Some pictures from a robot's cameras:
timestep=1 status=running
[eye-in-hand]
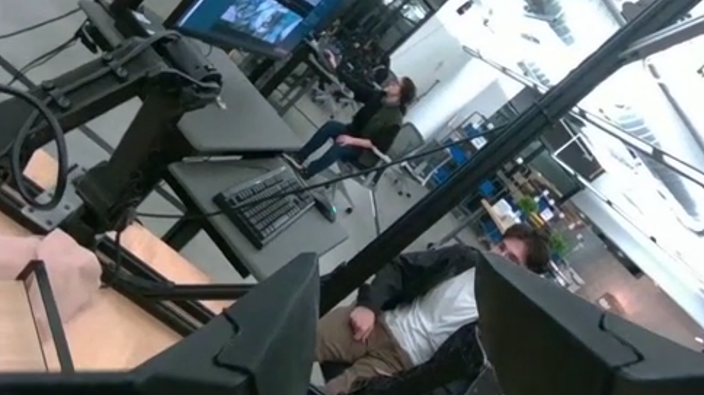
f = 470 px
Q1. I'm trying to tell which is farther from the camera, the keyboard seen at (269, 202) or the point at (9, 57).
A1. The point at (9, 57)

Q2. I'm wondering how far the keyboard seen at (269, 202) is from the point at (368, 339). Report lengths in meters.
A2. 0.86 m

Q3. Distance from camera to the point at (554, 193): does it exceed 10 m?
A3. No

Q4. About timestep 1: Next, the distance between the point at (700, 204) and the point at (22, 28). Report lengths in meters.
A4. 5.71 m

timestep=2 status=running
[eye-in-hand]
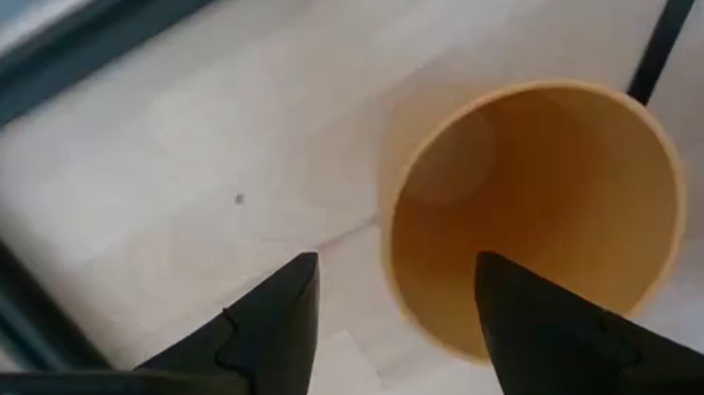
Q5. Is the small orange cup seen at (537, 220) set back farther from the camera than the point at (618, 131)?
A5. Yes

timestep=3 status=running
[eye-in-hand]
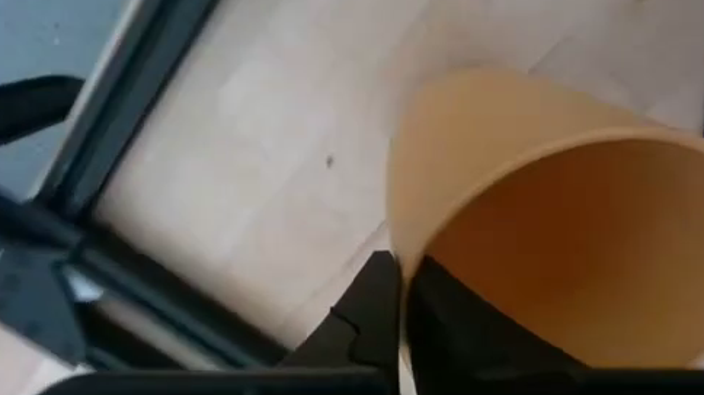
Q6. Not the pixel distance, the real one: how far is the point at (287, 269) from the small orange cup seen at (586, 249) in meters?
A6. 0.14 m

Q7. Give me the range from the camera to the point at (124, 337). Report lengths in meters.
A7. 0.26 m

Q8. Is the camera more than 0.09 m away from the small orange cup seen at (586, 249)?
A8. Yes

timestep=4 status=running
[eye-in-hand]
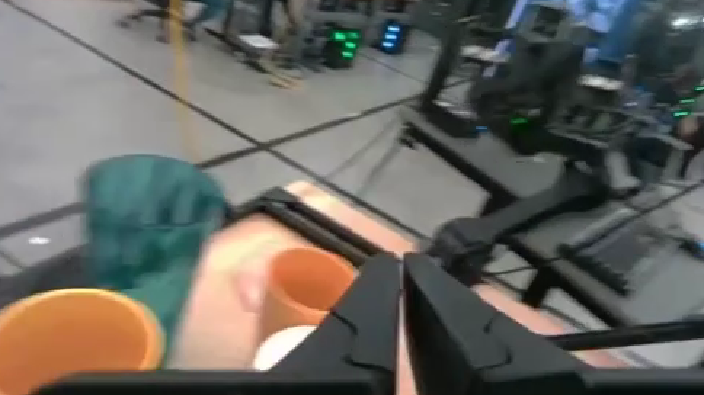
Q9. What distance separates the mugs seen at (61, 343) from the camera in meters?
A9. 0.28 m

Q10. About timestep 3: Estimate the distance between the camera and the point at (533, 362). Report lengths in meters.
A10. 0.06 m

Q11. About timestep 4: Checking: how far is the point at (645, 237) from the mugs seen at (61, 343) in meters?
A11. 1.24 m

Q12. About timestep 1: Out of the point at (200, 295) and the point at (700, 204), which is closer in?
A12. The point at (200, 295)

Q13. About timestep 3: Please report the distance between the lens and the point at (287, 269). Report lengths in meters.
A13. 0.24 m

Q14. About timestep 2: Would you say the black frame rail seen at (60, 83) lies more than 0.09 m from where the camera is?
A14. Yes

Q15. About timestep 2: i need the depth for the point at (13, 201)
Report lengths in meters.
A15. 0.21 m

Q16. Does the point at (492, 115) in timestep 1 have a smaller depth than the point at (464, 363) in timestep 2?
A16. No

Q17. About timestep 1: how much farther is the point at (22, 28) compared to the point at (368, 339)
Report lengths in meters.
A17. 0.68 m

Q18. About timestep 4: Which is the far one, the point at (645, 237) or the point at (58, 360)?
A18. The point at (645, 237)

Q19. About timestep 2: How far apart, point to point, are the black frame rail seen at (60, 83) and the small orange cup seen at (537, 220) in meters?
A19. 0.19 m

